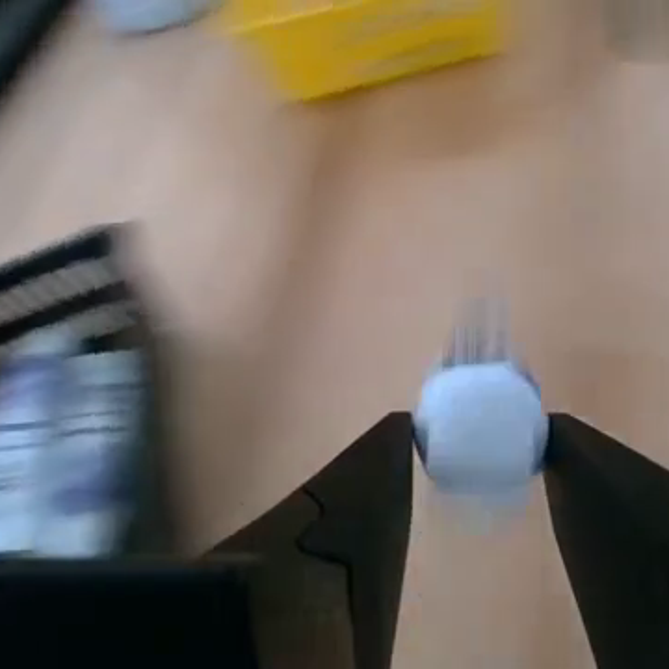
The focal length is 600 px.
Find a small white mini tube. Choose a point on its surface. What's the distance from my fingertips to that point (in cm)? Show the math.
Where the fingertips would meet: at (482, 445), depth: about 11.0 cm
Small white mini tube: at (480, 426), depth: about 10.1 cm
Ahead = object depth - fingertip depth = 10.1 - 11.0 = -0.9 cm
Right of the fingertips: about -0.1 cm
Down from the fingertips: about -0.5 cm
Total distance = sqrt(ahead^2 + right^2 + down^2) = sqrt((-0.9)^2 + (-0.1)^2 + (-0.5)^2) = 1.0 cm
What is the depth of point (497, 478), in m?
0.10
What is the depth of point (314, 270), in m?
0.28
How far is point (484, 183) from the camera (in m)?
0.29
